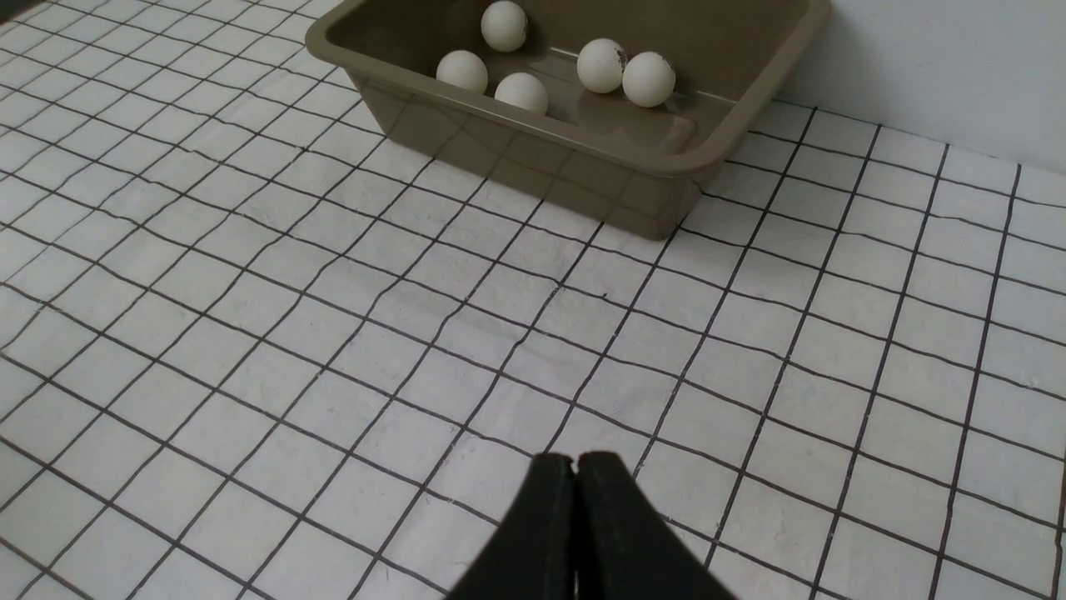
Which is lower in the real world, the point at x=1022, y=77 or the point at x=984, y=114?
the point at x=984, y=114
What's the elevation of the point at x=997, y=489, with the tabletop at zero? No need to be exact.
0 cm
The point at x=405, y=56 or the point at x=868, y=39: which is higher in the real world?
the point at x=868, y=39
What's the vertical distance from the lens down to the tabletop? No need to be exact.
36 cm
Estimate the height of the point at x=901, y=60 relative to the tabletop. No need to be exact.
5 cm
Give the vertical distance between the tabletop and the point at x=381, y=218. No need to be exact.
0 cm
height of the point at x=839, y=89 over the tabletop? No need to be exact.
2 cm
